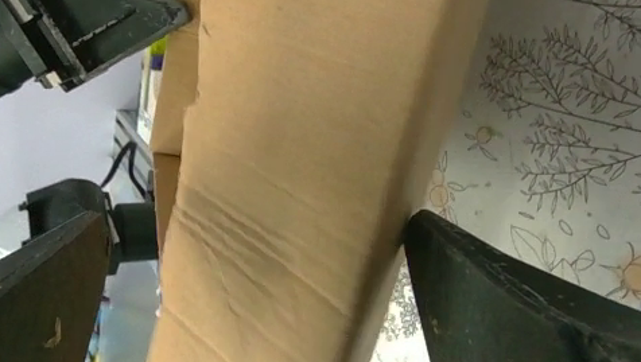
The distance from the camera to the surface at <465, 26> comes out to thirteen centimetres.
Along the camera's viewing axis, the surface at <454, 280> is twelve centimetres out.
The surface at <459, 319> lies at roughly eleven centimetres from the camera.
Given the surface at <173, 353> and the surface at <511, 300>, the farther one from the lens is the surface at <173, 353>.
In this photo, of the surface at <540, 26> and the surface at <183, 312>, the one closer to the camera is the surface at <183, 312>.
